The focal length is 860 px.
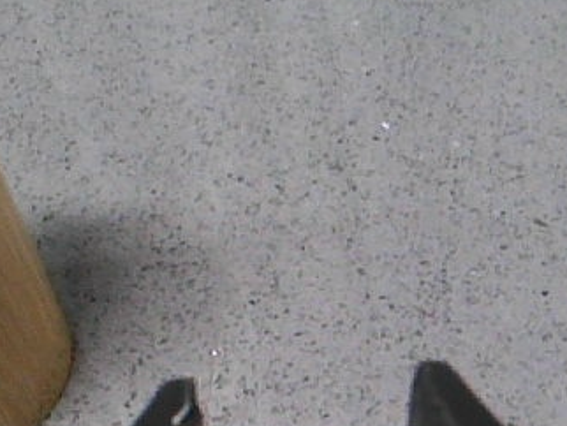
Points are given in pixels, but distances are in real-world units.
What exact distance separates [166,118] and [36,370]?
0.145 metres

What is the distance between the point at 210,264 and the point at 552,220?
5.28 inches

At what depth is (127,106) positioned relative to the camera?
39.4 cm

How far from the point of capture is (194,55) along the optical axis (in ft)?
1.360

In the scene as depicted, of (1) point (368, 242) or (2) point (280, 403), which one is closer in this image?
(2) point (280, 403)

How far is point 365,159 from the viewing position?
36.5cm

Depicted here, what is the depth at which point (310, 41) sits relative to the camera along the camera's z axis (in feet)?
1.367

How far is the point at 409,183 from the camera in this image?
354mm

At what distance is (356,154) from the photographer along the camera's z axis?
0.367 metres

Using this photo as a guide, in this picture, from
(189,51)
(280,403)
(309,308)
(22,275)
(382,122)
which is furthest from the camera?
(189,51)

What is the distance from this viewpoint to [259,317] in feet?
1.041

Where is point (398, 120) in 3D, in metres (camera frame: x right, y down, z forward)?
(0.051, -0.041, 0.379)

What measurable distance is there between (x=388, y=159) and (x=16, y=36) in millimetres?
199

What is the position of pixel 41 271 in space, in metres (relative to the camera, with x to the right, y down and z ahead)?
(-0.078, 0.019, 0.284)

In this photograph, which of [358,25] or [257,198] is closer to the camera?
[257,198]

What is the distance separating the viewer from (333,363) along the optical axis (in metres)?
0.303

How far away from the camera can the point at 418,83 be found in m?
0.393

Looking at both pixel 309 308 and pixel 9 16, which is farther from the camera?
pixel 9 16

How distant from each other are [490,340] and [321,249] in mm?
73

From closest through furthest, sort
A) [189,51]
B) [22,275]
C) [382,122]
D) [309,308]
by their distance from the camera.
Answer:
1. [22,275]
2. [309,308]
3. [382,122]
4. [189,51]

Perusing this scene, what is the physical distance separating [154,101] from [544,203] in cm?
17.8

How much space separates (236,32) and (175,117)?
0.064 metres

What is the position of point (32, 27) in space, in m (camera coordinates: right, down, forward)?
(-0.125, -0.093, 0.435)
